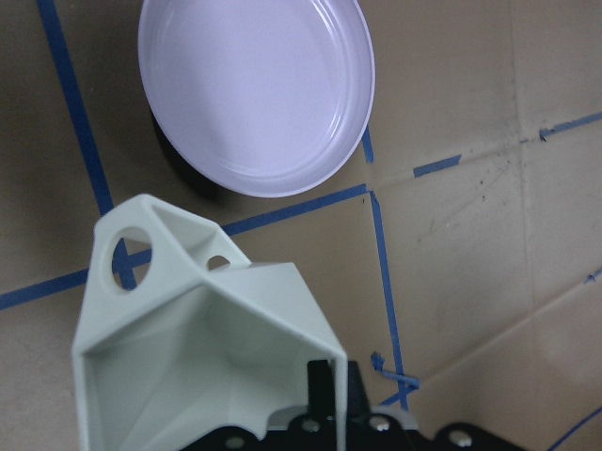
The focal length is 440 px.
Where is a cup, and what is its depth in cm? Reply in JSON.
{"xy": [201, 357], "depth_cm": 21.9}
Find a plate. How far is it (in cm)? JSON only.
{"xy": [255, 89], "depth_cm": 35.3}
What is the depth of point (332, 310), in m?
0.425
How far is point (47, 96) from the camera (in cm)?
28.3
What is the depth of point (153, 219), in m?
0.190
